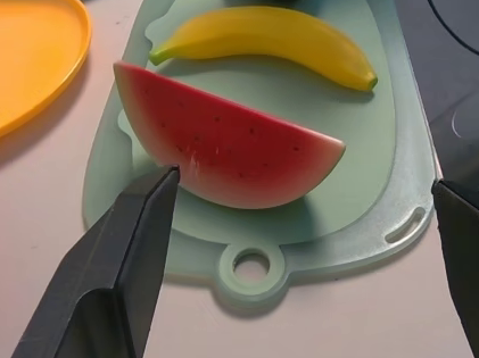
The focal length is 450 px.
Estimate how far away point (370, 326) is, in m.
0.210
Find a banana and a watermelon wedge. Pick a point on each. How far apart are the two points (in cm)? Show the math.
Banana: at (295, 36), depth ≈ 31.2 cm
Watermelon wedge: at (241, 157), depth ≈ 21.7 cm
Difference across the image ≈ 9.1 cm
Depth difference = 31.2 − 21.7 = 9.5 cm
Straight-line distance = √(difference across the image² + depth difference²) = √(9.1² + 9.5²) = 13.2 cm
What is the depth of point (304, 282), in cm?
22.5
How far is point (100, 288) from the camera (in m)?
0.078
